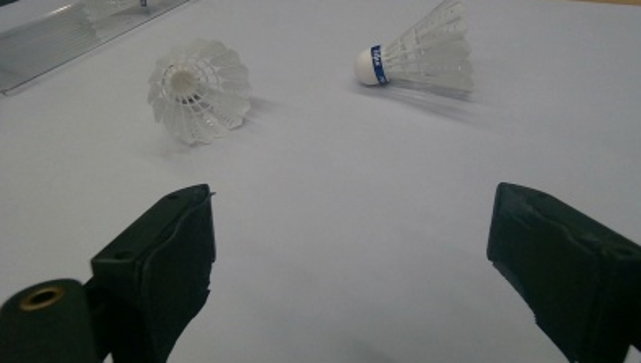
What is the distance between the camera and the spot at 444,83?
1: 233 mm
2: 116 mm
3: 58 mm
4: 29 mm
1
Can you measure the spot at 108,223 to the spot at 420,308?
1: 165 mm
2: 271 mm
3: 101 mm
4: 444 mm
1
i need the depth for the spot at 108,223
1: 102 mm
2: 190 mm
2
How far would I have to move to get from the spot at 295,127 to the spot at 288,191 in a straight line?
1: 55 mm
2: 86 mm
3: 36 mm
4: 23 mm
1
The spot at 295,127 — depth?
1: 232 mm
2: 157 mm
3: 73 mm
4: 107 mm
1
